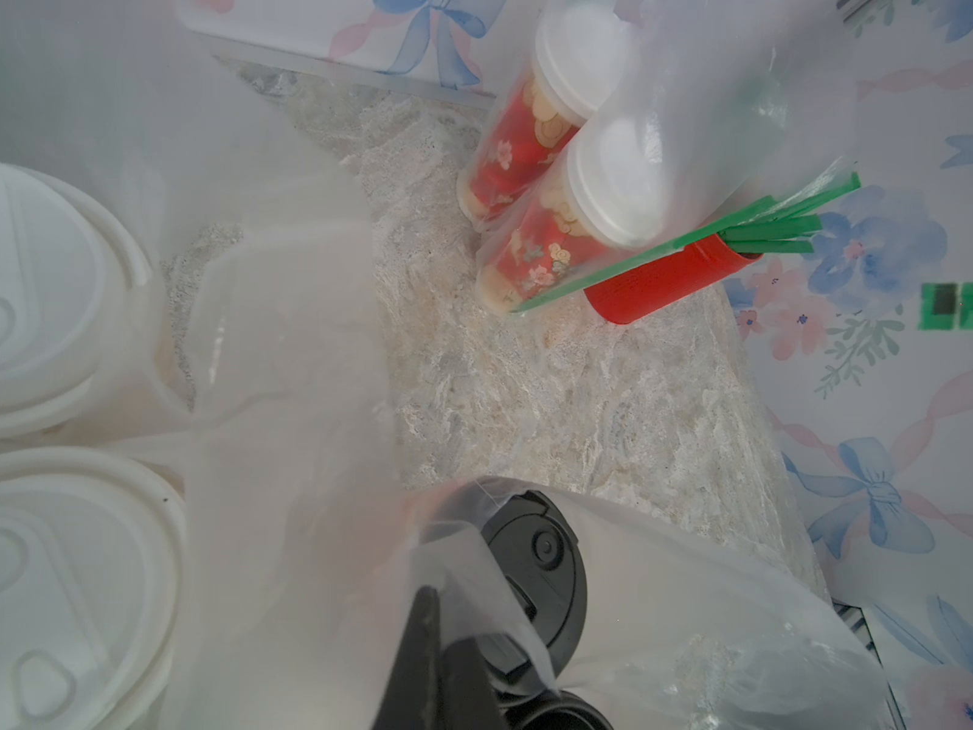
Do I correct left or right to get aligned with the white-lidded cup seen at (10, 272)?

left

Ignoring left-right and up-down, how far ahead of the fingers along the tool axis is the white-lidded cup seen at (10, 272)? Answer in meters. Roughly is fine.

0.07 m

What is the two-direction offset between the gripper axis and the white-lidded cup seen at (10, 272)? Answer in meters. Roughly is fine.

left by 0.14 m, up by 0.06 m

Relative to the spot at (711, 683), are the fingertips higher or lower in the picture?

higher

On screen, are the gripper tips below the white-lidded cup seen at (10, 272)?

yes

